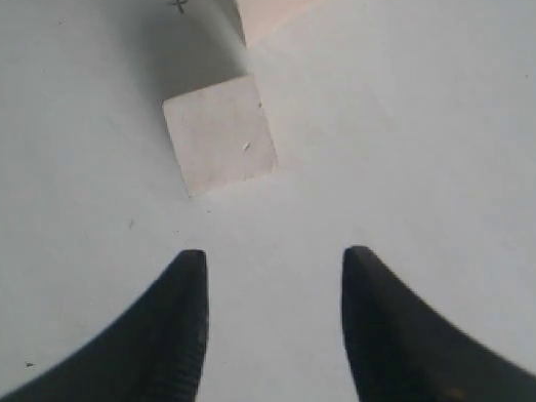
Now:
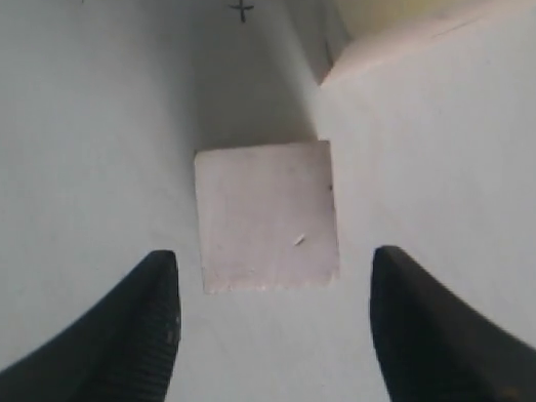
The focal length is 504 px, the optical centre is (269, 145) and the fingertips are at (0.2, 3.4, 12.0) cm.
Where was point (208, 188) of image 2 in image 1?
[175, 123]
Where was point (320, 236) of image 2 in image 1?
[259, 140]
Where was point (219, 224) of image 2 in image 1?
[188, 147]
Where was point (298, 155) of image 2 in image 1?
[233, 88]
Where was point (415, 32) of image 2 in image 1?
out of view
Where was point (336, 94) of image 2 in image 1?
[259, 50]
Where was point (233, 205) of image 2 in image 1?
[195, 132]
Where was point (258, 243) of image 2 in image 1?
[217, 154]
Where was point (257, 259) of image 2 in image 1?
[219, 166]
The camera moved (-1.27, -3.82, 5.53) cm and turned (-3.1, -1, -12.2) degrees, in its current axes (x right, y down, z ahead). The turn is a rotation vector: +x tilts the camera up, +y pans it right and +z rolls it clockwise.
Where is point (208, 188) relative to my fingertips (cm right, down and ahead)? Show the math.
Match in image 1: (175, 123)
Lens distortion: small
Corrected for the turn = (175, 123) rotated by (3.1, 1, 12.2) degrees = (193, 77)
Shift in y = 77 - 188 = -111 px
Pixels from centre = 77 - 145 = -68 px
Depth = (focal length * move down - pixels from centre * move ahead) / shift = (504 * (-3.82) - (-68) * 5.53) / (-111) = (-1925.28 - (-376.04)) / (-111) = -1549.24 / (-111) = 14.0 cm
Right of the camera = (x - centre x) * depth / focal length = (208 - 269) * 14.0 / 504 = -1.7 cm
Down from the camera = (y - centre y) * depth / focal length = (188 - 145) * 14.0 / 504 = 1.2 cm
Offset = (right, down, depth) - fingertips = (-1.7, 1.2, 14.0) - (0.2, 3.4, 12.0) = (-1.9, -2.2, 2.0) cm
Would closing now pinch that exact spot? no
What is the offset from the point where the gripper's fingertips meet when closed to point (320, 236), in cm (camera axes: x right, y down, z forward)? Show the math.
Match in image 1: (259, 140)
Lens distortion: small
Corrected for the turn = (259, 140) rotated by (3.1, 1, 12.2) degrees = (272, 112)
Shift in y = 112 - 236 = -124 px
Pixels from centre = 112 - 145 = -33 px
Depth = (focal length * move down - pixels from centre * move ahead) / shift = (504 * (-3.82) - (-33) * 5.53) / (-124) = (-1925.28 - (-182.49)) / (-124) = -1742.79 / (-124) = 14.1 cm
Right of the camera = (x - centre x) * depth / focal length = (320 - 269) * 14.1 / 504 = 1.4 cm
Down from the camera = (y - centre y) * depth / focal length = (236 - 145) * 14.1 / 504 = 2.5 cm
Offset = (right, down, depth) - fingertips = (1.4, 2.5, 14.1) - (0.2, 3.4, 12.0) = (1.2, -0.9, 2.1) cm
Would closing now pinch that exact spot? no
